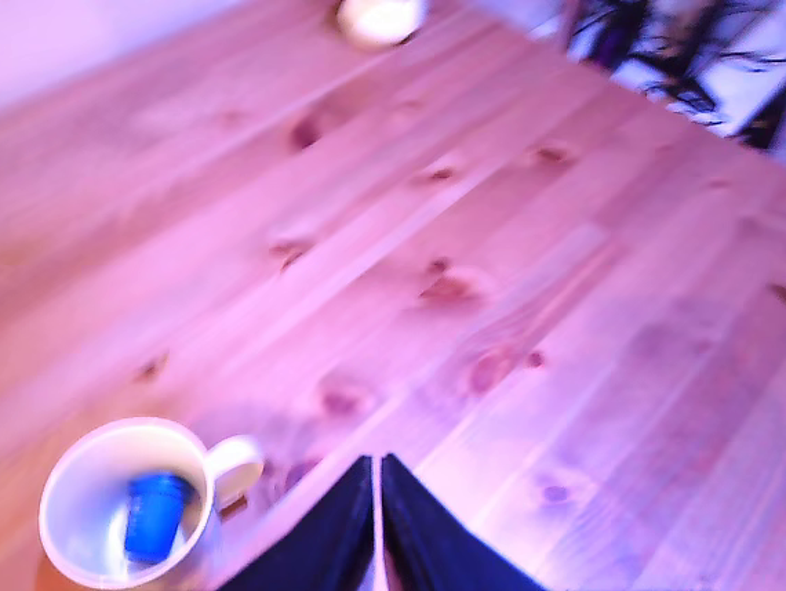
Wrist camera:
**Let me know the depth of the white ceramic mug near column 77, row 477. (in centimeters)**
Depth: 32.5 centimeters.

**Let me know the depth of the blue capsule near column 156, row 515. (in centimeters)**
Depth: 34.6 centimeters.

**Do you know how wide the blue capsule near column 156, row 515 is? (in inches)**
Around 1.2 inches across.

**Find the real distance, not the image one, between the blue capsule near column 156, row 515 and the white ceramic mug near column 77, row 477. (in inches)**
~1.9 inches

